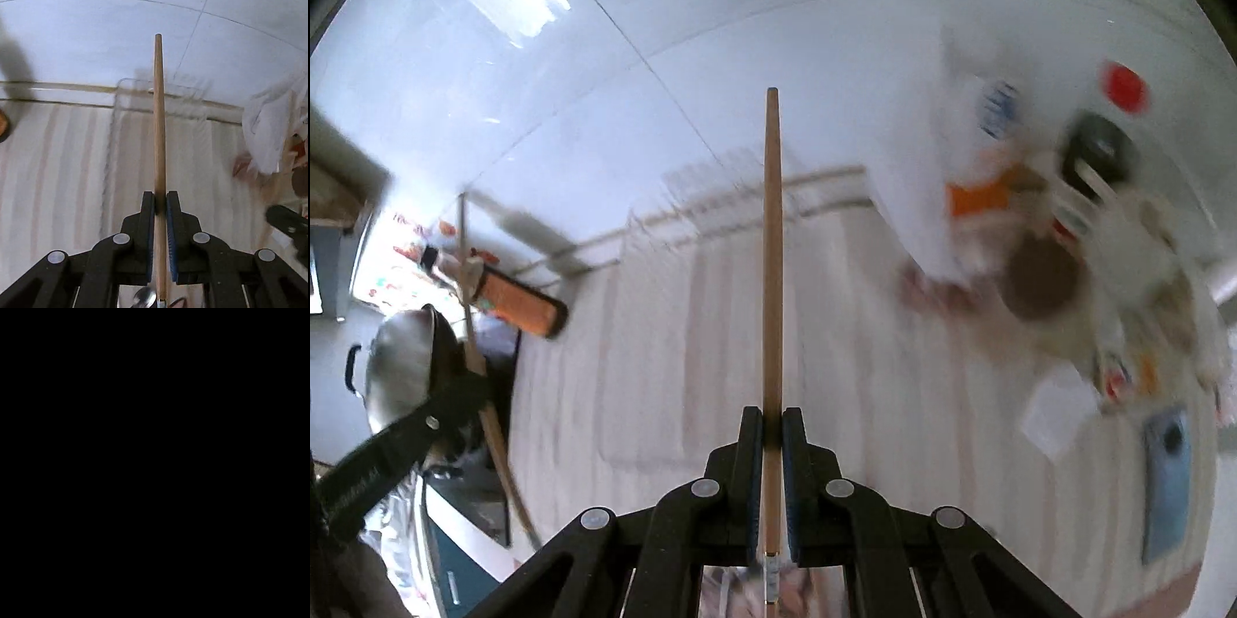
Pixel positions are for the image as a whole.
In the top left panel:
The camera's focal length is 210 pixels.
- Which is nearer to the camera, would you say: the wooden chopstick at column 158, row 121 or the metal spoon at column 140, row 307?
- It looks like the wooden chopstick is nearer.
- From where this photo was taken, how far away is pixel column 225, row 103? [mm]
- Estimated at 453 mm.
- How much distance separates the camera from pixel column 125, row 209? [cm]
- Roughly 36.7 cm.
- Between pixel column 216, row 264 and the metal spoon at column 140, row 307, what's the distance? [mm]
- I'd say 336 mm.
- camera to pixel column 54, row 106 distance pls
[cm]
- 40.9 cm, roughly.
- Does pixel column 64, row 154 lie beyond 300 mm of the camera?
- Yes
